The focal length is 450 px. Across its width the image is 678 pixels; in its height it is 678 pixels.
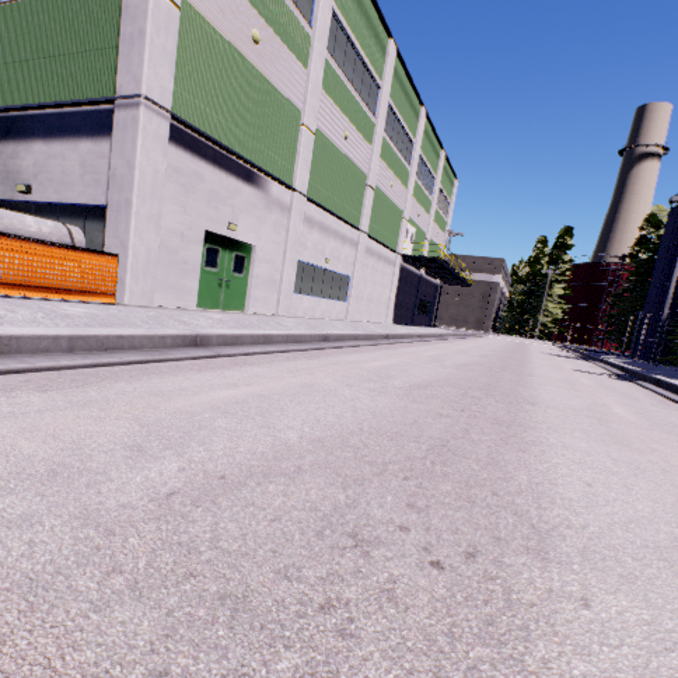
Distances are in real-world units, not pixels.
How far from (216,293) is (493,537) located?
1440 cm

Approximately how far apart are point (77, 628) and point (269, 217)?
17.2 m

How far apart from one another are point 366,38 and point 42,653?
2648 centimetres

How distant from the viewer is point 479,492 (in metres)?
2.58

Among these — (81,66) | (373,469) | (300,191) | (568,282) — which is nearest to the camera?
(373,469)

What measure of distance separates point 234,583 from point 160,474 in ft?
2.96

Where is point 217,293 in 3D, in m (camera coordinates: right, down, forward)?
(-4.24, -1.54, 15.40)

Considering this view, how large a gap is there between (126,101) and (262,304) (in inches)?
327

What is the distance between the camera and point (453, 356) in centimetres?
1279

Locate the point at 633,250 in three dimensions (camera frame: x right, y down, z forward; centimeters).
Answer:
(2924, -867, 4782)

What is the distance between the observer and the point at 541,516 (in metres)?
2.38

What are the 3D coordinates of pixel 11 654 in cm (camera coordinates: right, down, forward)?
(-79, 76, 97)

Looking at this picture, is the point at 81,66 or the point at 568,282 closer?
the point at 81,66

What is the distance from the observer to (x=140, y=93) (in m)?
11.0

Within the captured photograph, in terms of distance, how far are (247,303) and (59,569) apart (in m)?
16.1

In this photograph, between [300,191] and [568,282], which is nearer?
[300,191]

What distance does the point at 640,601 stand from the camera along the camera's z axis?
172 centimetres

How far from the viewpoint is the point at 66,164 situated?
1238 centimetres

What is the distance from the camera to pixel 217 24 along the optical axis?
43.7 ft

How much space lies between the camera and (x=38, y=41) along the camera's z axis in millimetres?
12712

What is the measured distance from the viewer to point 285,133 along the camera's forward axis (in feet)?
57.2

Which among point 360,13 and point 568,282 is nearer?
point 360,13

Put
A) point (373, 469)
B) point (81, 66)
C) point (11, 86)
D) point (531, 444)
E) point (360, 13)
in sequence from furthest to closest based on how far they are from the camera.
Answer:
point (360, 13), point (11, 86), point (81, 66), point (531, 444), point (373, 469)
